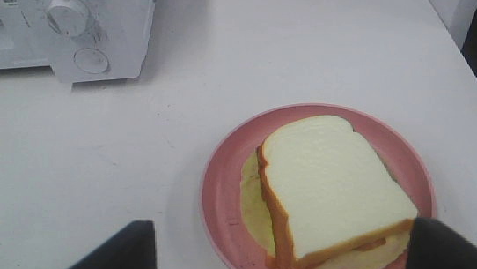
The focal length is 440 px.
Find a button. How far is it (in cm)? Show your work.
Pixel: (91, 60)
Opposite edges: (74, 61), (107, 61)
Size in pixels = 107 - 74 = 33 px
Physical size: about 3.6 cm
Distance = focal length * physical size / size in pixels = 440 * 3.6 / 33 = 48.0 cm
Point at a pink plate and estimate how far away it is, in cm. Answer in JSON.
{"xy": [233, 243], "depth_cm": 38.9}
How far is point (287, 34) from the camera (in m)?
0.601
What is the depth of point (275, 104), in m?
0.511
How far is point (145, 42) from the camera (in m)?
0.551
